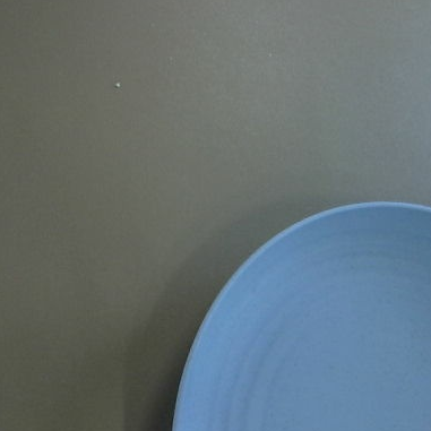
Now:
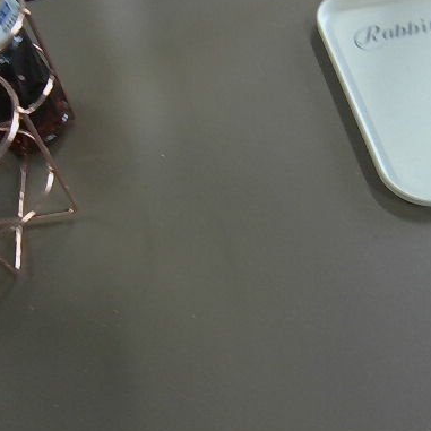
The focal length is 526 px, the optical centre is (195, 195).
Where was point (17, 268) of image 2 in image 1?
out of view
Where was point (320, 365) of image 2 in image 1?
out of view
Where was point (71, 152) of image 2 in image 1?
out of view
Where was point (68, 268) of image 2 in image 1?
out of view
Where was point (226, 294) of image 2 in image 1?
out of view
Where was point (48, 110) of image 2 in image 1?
out of view
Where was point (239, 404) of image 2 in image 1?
out of view
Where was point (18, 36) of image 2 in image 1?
out of view
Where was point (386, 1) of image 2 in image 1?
out of view
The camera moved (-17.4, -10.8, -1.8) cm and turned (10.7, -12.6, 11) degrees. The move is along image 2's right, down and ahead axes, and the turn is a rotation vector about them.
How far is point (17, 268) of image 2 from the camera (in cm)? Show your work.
In image 1: out of view, so can't triangulate
Depth ≈ 37.4 cm
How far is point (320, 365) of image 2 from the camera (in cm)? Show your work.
In image 1: out of view, so can't triangulate
Depth ≈ 32.4 cm
